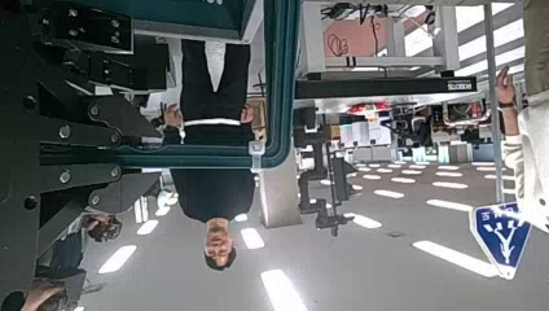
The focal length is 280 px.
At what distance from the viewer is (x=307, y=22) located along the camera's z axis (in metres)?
1.469

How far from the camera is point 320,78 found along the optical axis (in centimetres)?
151.5

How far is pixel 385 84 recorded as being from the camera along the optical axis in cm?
159.6

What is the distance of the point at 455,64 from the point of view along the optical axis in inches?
67.20

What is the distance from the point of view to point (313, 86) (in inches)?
59.36

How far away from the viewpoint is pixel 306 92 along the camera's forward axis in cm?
149.6
